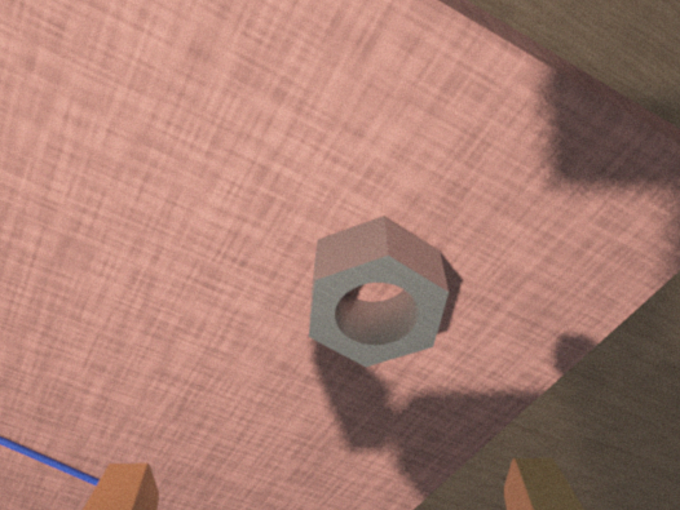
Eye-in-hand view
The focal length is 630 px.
The image puts the nut seen at (x=384, y=319) at a depth of 20.1 cm.
Along the camera's viewing axis, the spot at (x=526, y=418) is 134.3 cm out.
Seen from the camera, the spot at (x=512, y=408) lies at a depth of 24.1 cm.
